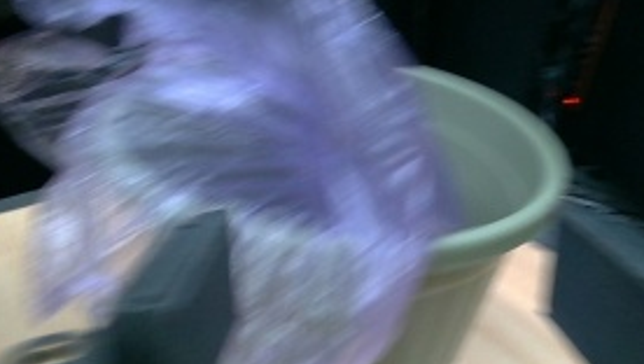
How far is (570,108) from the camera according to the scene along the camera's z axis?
198.8 centimetres

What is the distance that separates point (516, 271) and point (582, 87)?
1.758 meters

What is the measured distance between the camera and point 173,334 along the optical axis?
0.068m

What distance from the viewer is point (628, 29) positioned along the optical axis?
1.719m

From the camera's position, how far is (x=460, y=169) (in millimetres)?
315

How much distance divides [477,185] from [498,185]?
0.71 inches

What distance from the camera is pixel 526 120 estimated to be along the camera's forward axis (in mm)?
277

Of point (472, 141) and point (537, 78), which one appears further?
point (537, 78)

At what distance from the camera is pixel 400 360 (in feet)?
0.730

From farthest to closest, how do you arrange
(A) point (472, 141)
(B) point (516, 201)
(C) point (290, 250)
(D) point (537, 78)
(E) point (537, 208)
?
(D) point (537, 78) → (A) point (472, 141) → (B) point (516, 201) → (E) point (537, 208) → (C) point (290, 250)

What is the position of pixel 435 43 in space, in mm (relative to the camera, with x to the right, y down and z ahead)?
(361, -440, 1607)

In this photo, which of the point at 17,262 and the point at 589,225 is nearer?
the point at 589,225

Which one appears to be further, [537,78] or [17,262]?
[537,78]

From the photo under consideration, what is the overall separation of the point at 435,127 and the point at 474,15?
1.329m

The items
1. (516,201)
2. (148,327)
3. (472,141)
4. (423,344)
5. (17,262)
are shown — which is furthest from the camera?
(17,262)

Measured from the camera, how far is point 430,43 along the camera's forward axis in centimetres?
160.9

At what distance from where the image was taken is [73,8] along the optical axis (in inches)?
8.74

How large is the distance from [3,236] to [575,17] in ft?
6.517

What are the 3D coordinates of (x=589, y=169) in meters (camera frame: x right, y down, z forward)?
(1.147, -0.055, 2.113)

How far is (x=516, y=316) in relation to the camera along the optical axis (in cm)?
42.1

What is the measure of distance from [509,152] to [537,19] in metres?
1.341

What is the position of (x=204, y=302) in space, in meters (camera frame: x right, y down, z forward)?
(-0.018, 0.019, 0.079)

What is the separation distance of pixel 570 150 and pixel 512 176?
2021 mm
